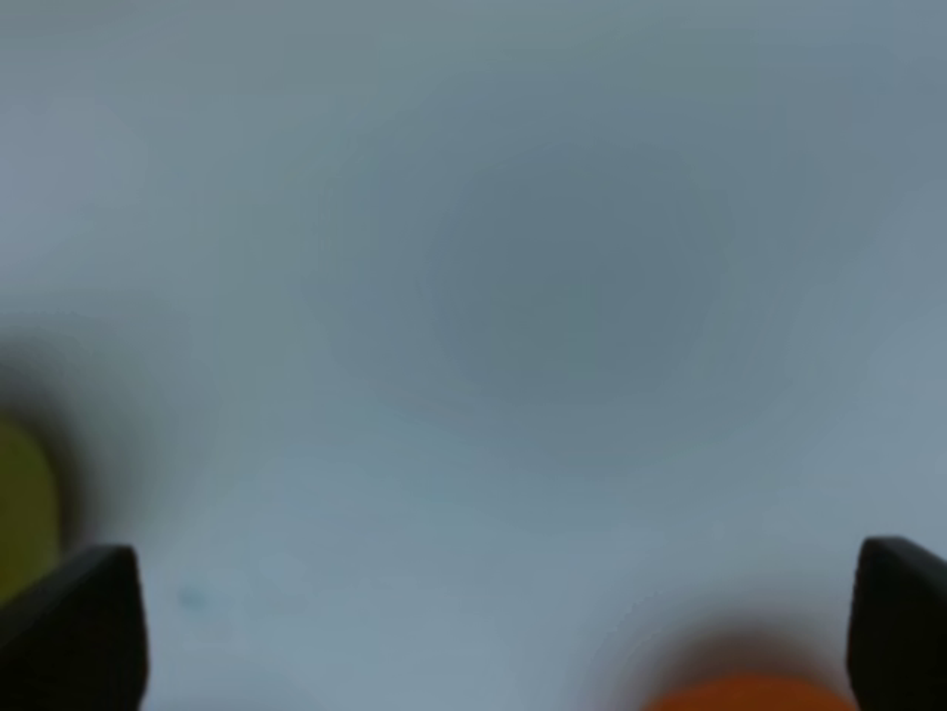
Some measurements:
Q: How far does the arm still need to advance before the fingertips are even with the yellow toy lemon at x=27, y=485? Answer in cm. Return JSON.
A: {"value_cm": 8.6}
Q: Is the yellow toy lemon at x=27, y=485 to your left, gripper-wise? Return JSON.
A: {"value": true}
